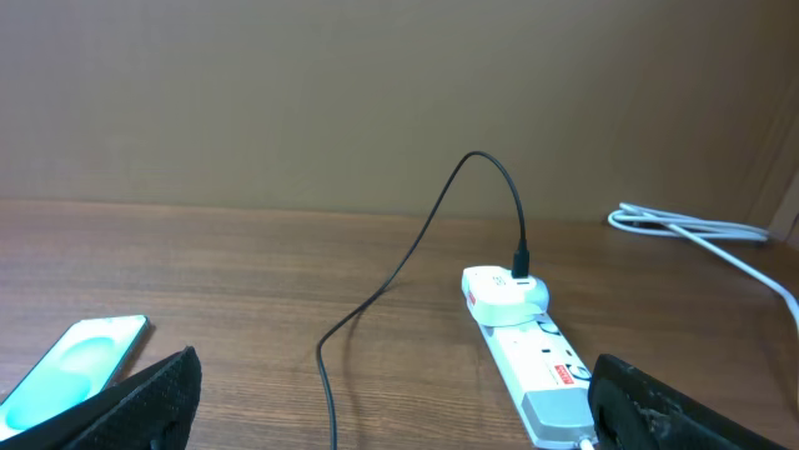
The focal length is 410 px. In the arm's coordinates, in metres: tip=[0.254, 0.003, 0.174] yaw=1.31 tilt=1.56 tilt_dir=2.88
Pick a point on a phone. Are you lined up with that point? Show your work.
Phone: pixel (76, 369)
Where the gripper would land, going straight down: below the image
Gap right in the image ≈ -0.256 m
Gap up in the image ≈ 0.174 m
Image right, in the arm's axes = (cos(yaw), sin(yaw)) = (cos(1.31), sin(1.31)) = (0.258, 0.966)
Image up, in the arm's axes = (-sin(yaw), cos(yaw)) = (-0.966, 0.258)
Move = gap right * image right + gap up * image up = -0.256 * (0.258, 0.966) + 0.174 * (-0.966, 0.258) = (-0.234, -0.202) m
Target = tip + move = (0.254, 0.003) + (-0.234, -0.202) = (0.020, -0.199) m
Length of the move = sqrt((-0.234)^2 + (-0.202)^2) = 0.309 m
Lined up (within 0.02 m)? 0.309 >= 0.02, so no
